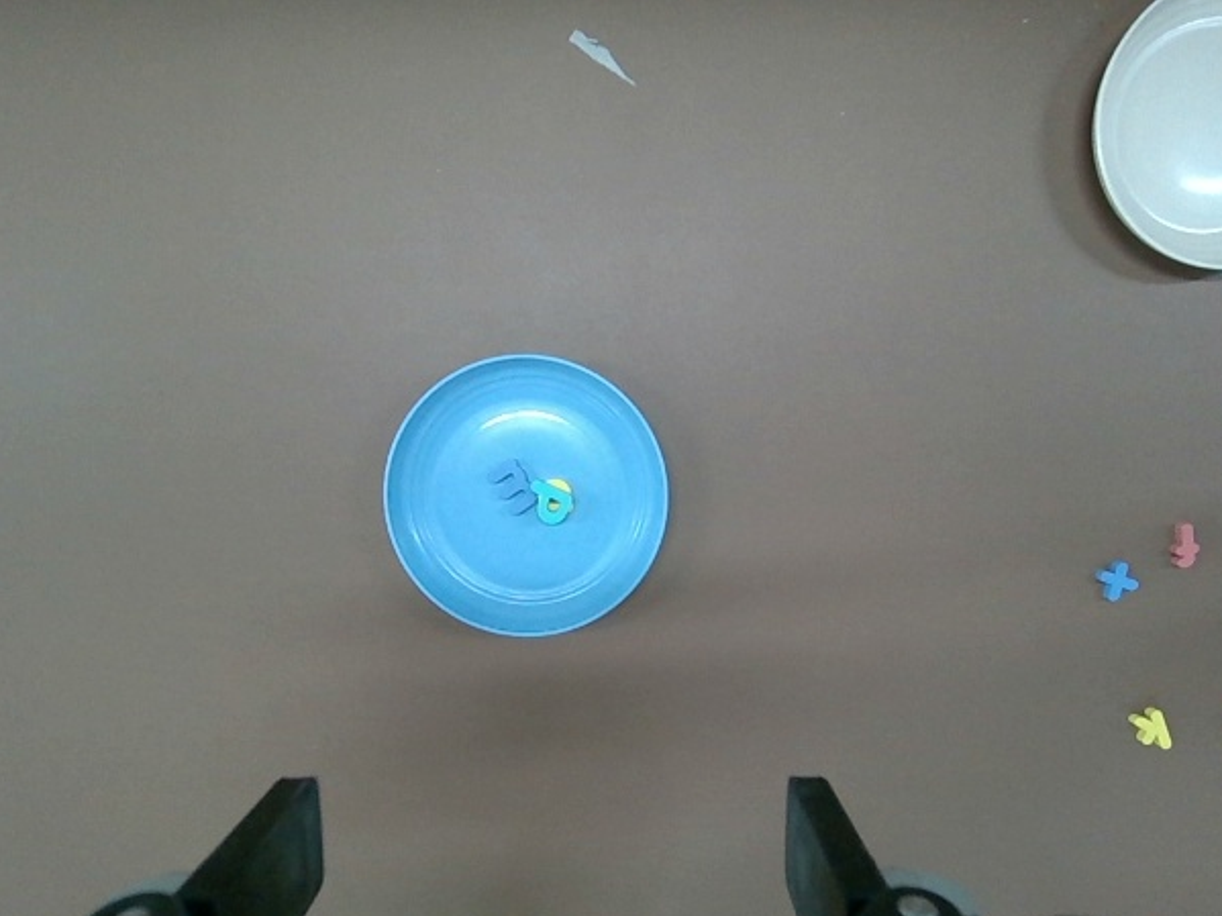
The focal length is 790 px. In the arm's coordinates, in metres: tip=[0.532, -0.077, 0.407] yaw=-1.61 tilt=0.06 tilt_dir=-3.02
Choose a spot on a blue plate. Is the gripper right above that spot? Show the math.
Blue plate: at (525, 482)
Going straight down, the gripper lands at: (587, 501)
Error right in the picture ≈ -0.044 m
Error up in the picture ≈ 0.015 m
Picture right, in the arm's axes = (cos(yaw), sin(yaw)) = (cos(-1.61), sin(-1.61)) = (-0.039, -0.999)
Picture up, in the arm's axes = (-sin(yaw), cos(yaw)) = (0.999, -0.039)
Move = error right × picture right + error up × picture up = -0.044 × (-0.039, -0.999) + 0.015 × (0.999, -0.039) = (0.017, 0.043) m
Target = tip + move = (0.532, -0.077) + (0.017, 0.043) = (0.549, -0.034) m
Length of the move = √(0.017² + 0.043²) = 0.046 m
Lined up (within 0.02 m)? 0.046 ≥ 0.02, so no
